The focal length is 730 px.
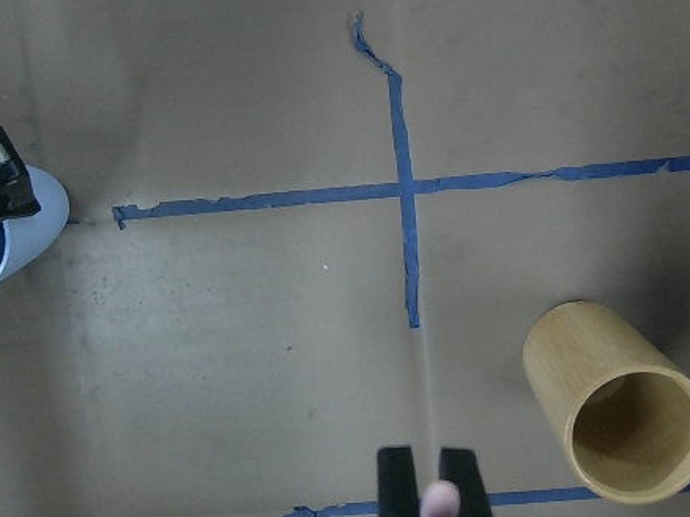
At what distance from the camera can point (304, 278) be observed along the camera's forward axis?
52.3 cm

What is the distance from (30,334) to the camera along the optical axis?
54.7cm

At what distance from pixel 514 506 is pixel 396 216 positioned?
238mm

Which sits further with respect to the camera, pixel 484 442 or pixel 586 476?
pixel 484 442

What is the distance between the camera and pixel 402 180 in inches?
19.82

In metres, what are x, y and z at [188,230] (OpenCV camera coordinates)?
(-0.111, -0.020, 0.522)

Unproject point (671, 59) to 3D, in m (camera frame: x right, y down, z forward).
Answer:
(0.219, -0.134, 0.473)

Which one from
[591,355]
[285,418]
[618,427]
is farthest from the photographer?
[285,418]

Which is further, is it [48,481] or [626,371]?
[48,481]

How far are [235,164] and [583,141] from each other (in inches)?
9.49

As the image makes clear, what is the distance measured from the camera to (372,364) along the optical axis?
0.534 meters

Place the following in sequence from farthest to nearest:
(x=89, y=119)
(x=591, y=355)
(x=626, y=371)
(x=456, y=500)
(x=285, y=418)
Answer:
(x=285, y=418) > (x=89, y=119) > (x=591, y=355) > (x=626, y=371) > (x=456, y=500)

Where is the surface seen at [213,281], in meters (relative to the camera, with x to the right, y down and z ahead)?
(-0.094, 0.016, 0.529)

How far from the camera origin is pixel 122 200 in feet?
1.707

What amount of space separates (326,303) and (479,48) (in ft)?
0.680

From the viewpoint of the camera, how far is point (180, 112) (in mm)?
504

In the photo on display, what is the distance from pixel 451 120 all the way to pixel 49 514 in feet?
1.397

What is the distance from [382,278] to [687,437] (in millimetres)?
219

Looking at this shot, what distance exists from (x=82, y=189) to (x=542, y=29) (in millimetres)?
337

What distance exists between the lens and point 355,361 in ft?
1.753

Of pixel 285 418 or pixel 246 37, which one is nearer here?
pixel 246 37

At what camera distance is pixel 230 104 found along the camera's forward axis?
50.0 cm

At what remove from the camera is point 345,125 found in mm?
498
